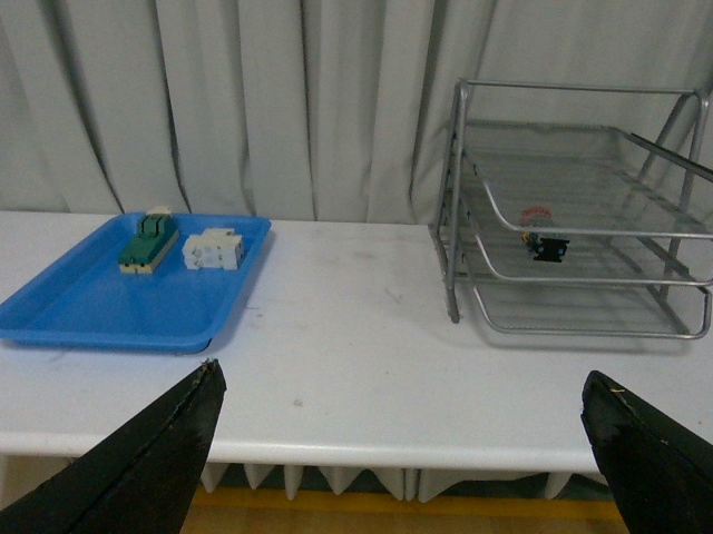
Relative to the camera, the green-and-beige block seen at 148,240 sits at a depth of 25 inches.
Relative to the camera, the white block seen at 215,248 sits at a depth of 24 inches.
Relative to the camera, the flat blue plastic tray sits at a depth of 22 inches.
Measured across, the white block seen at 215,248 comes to 3 inches.
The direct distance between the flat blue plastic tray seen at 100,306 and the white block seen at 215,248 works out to 6 inches.
